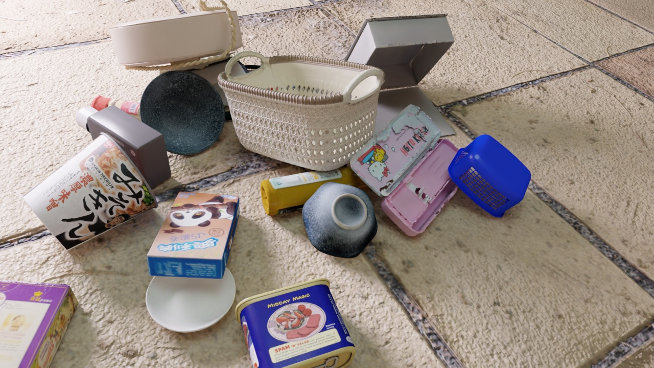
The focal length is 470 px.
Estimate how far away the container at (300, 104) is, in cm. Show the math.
Endpoints: (217, 80), (384, 80)
Actual size ≈ 26.0 cm
Size in pixels = 384 - 217 = 167 px
Depth = focal length × actual size / size in pixels = 470 × 26.0 / 167 = 73.2 cm
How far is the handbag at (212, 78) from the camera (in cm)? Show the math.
Endpoints: (189, 69), (228, 106)
Actual size ≈ 10.1 cm
Size in pixels = √((228 - 189)² + (106 - 69)²) = 54 px
Depth = focal length × actual size / size in pixels = 470 × 10.1 / 54 = 87.9 cm
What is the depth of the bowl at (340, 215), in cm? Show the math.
Endpoints: (340, 183), (341, 258)
Actual size ≈ 10.2 cm
Size in pixels = √((341 - 340)² + (258 - 183)²) = 75 px
Depth = focal length × actual size / size in pixels = 470 × 10.2 / 75 = 63.9 cm
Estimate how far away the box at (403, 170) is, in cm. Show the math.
Endpoints: (371, 138), (439, 212)
Actual size ≈ 15.7 cm
Size in pixels = √((439 - 371)² + (212 - 138)²) = 100 px
Depth = focal length × actual size / size in pixels = 470 × 15.7 / 100 = 73.8 cm
